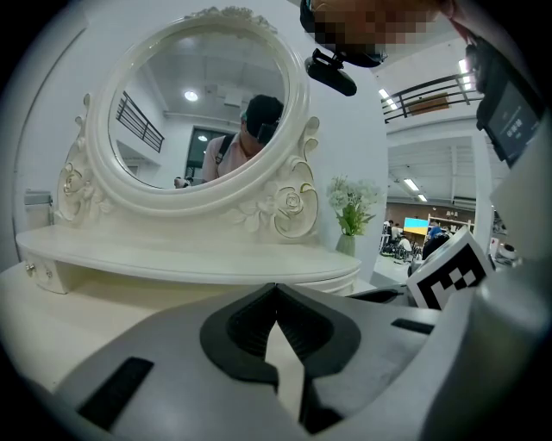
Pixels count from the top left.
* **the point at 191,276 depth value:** 0.126 meters
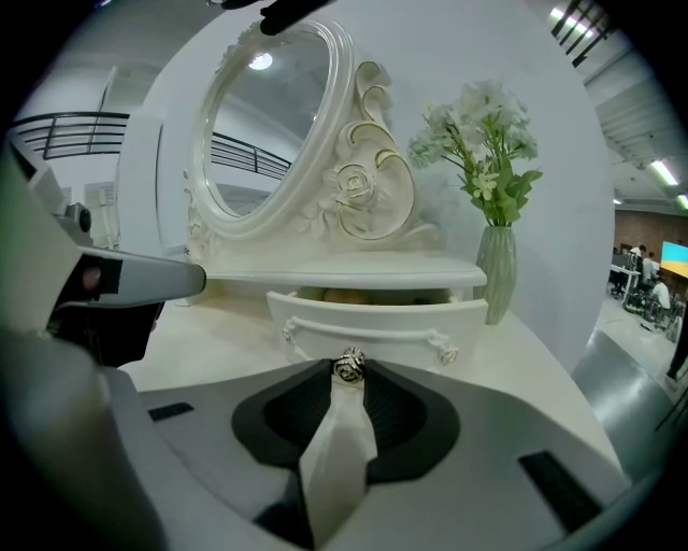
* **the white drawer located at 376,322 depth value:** 0.101 meters
